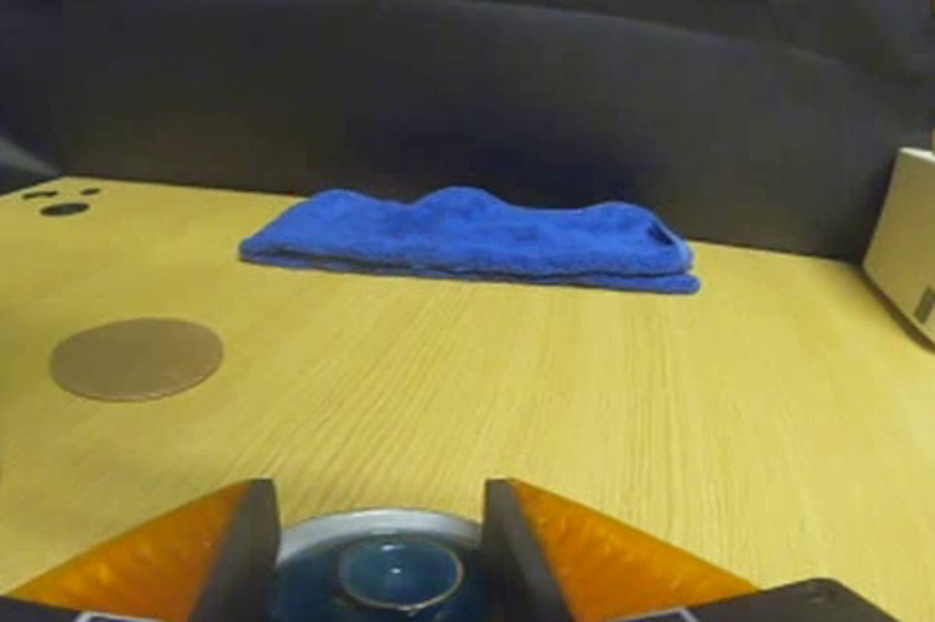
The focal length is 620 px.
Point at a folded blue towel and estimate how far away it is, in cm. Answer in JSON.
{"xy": [473, 238], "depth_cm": 49.8}
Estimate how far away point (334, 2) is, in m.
0.508
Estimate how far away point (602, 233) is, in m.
0.507
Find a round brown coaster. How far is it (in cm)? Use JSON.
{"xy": [135, 357], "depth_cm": 33.4}
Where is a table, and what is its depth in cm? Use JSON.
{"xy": [785, 427], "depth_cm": 26.7}
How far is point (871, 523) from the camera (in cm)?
18.8
